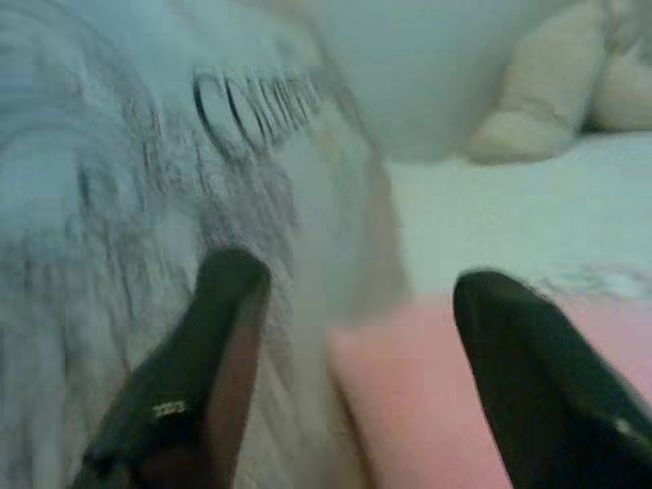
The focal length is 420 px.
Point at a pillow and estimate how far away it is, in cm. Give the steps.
Pixel: (557, 61)
Endpoints: (508, 66), (588, 105)
Size in the image = sqrt((588 - 508)^2 + (105 - 66)^2) = 89 px
Actual size: about 19.4 cm
Depth = focal length * actual size / size in the image = 420 * 19.4 / 89 = 91.6 cm
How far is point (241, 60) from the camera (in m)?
0.369
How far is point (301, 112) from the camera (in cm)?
51.5
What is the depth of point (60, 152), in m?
0.148
